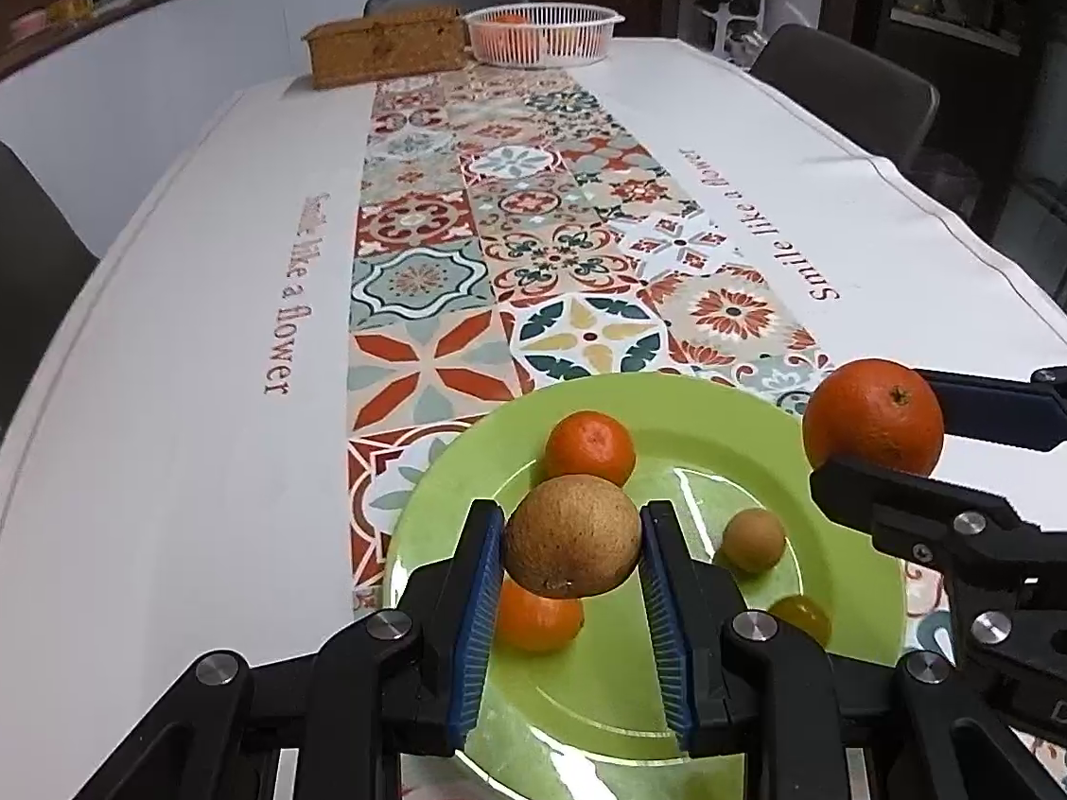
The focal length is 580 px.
Tell me the width of the brown round fruit at pixel x=574, y=535 in the real world. (Unit: cm) Answer in JSON. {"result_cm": 2.7}
Now determine: the white basket or the brown round fruit at pixel x=574, y=535, which is farther from the camera? Answer in JSON. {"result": "white basket"}
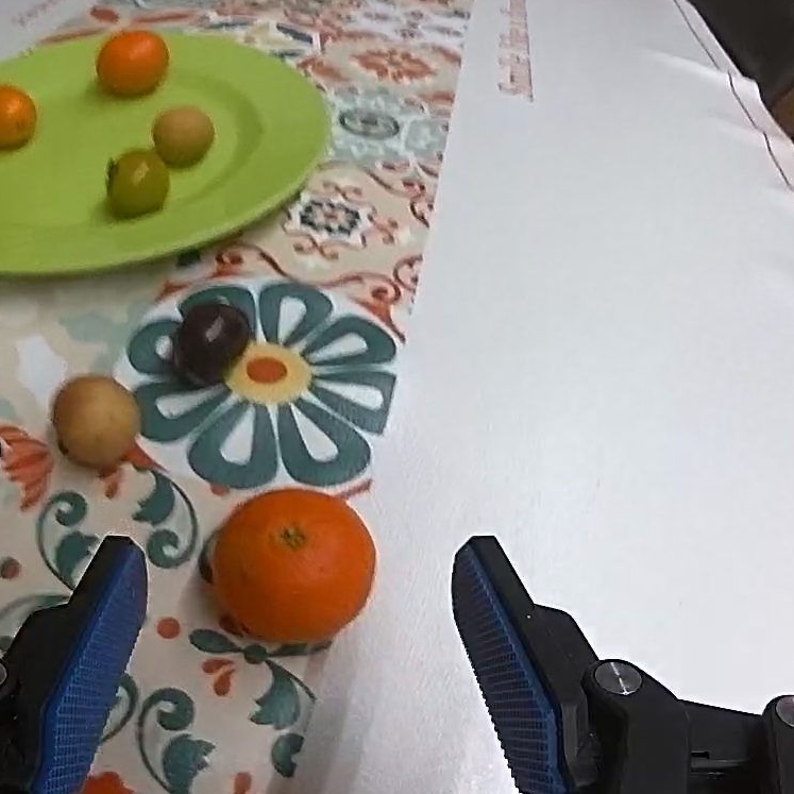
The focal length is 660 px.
Tell me the width of the dark fruit at pixel x=216, y=334 in the real world. (Unit: cm) Answer in JSON. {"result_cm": 2.2}
Now determine: the small orange fruit at pixel x=292, y=559 or the dark fruit at pixel x=216, y=334, which is farther from the camera? Answer in JSON. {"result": "dark fruit"}
